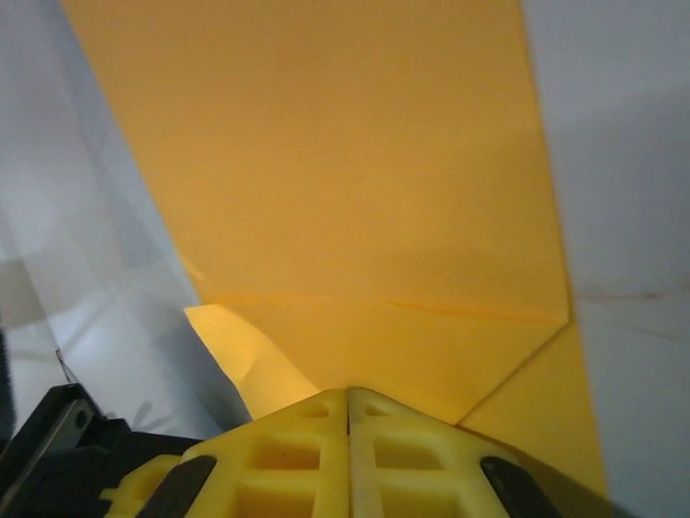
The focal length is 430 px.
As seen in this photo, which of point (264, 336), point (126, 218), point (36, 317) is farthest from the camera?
point (36, 317)

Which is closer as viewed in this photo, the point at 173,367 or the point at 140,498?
the point at 140,498

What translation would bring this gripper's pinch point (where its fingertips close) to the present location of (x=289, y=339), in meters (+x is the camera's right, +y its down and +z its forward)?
(-0.015, -0.014, 0.012)

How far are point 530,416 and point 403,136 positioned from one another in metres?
0.05

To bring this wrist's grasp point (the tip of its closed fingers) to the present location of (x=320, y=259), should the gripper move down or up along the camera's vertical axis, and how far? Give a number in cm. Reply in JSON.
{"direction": "up", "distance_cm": 3.4}

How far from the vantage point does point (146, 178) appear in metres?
0.14

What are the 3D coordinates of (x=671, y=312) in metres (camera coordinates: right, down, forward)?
(0.036, 0.006, 0.046)

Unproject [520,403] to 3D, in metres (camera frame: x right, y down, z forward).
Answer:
(0.027, 0.022, 0.064)

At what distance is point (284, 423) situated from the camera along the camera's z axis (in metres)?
0.07

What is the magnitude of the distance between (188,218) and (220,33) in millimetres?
56

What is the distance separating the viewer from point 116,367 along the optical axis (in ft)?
1.03

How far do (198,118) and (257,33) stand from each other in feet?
0.10

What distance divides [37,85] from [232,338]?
0.573ft

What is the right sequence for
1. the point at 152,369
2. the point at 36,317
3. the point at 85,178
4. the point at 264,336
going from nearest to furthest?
the point at 264,336 < the point at 85,178 < the point at 152,369 < the point at 36,317

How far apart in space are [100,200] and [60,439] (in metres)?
0.10

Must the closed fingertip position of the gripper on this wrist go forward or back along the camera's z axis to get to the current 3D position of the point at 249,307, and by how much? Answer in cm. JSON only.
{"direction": "forward", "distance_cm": 2.1}

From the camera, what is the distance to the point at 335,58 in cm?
6.6

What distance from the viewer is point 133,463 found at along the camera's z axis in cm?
12.6

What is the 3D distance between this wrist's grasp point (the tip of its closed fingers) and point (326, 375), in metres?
0.01

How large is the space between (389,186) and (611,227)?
32mm

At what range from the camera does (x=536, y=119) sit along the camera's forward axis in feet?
0.16

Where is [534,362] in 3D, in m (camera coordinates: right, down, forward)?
(0.027, 0.015, 0.060)

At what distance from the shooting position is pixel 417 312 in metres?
0.07

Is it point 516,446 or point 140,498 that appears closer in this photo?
point 516,446

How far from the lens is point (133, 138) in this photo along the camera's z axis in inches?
5.18

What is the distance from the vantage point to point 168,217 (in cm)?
13.3

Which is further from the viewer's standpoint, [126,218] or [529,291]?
[126,218]
